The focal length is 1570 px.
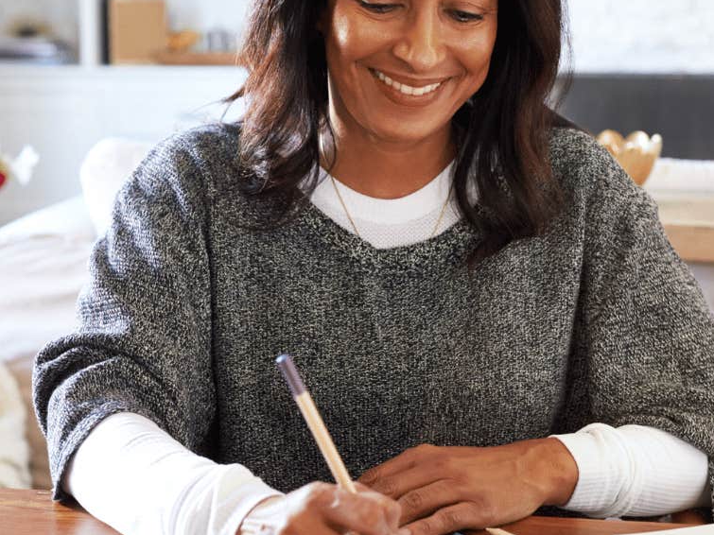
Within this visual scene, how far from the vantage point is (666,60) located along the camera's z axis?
5.48m

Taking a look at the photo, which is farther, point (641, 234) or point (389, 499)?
point (641, 234)

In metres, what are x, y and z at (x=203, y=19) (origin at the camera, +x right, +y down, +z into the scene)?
(-0.59, -0.96, 6.07)

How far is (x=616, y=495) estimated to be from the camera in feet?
3.66

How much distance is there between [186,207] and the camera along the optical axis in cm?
124

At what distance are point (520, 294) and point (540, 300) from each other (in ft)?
0.06

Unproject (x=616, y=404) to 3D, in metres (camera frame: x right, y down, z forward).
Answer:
(0.20, 0.11, 1.21)

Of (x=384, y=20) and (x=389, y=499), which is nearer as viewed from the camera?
(x=389, y=499)

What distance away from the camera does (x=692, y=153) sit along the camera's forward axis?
5.35 m

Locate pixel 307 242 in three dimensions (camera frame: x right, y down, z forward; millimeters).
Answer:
(-39, -20, 1254)

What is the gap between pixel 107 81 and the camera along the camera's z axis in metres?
5.78

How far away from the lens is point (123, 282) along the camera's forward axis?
1.19 meters

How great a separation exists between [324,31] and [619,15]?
438 centimetres

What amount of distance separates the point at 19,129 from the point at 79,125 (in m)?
0.24

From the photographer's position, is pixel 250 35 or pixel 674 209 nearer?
pixel 250 35

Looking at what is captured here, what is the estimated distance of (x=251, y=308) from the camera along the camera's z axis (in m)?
1.24

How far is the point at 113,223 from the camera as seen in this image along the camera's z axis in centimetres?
124

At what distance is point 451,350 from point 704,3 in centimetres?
444

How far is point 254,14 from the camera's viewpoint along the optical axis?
1291mm

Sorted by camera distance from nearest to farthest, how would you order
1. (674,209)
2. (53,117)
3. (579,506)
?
(579,506), (674,209), (53,117)

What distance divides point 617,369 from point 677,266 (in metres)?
0.11

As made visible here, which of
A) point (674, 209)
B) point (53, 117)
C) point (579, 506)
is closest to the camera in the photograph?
point (579, 506)

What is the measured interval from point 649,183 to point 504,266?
5.53 ft
